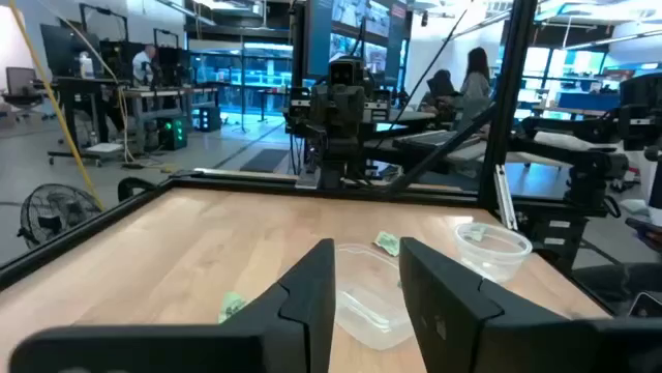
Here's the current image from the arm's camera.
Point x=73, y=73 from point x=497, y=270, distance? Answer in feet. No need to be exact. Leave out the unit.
15
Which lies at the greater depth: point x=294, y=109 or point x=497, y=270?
point x=294, y=109
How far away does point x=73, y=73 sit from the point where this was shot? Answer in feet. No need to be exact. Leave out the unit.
11
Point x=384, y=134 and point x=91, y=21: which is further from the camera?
point x=91, y=21
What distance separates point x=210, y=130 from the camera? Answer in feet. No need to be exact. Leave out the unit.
17
